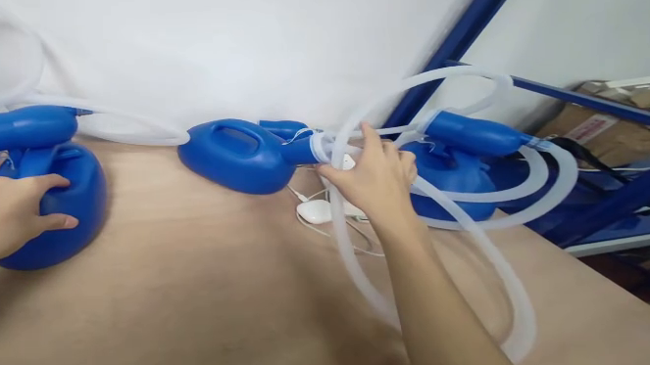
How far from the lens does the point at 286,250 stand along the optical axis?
1.485 ft

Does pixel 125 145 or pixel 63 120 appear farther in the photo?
pixel 125 145

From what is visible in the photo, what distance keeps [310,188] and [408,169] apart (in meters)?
0.17

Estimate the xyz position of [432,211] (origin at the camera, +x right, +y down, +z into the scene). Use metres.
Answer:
(0.137, 0.045, 0.557)

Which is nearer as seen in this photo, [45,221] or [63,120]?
[45,221]

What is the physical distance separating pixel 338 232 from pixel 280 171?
14.3cm

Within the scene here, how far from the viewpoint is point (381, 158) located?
1.347ft

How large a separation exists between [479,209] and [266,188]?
0.30 m

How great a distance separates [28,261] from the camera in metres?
0.27

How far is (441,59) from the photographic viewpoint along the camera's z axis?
71.2cm

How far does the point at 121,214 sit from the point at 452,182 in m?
0.51

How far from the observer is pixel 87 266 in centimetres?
31.3

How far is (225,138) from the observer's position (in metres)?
0.47

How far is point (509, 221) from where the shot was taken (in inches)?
23.51

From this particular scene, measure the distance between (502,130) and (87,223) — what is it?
0.60 metres

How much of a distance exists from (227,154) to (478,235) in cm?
36.8

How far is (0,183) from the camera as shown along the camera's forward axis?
0.19 meters

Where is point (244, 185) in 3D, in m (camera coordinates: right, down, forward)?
(-0.124, 0.012, 0.500)

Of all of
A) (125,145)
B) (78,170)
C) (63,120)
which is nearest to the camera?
(63,120)

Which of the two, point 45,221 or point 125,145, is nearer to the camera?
point 45,221

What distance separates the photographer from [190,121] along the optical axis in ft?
1.99

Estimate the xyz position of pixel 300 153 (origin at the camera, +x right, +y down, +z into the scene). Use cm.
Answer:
(-3.4, -5.7, 49.2)

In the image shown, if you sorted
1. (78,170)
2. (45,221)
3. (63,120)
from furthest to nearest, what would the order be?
(78,170)
(63,120)
(45,221)
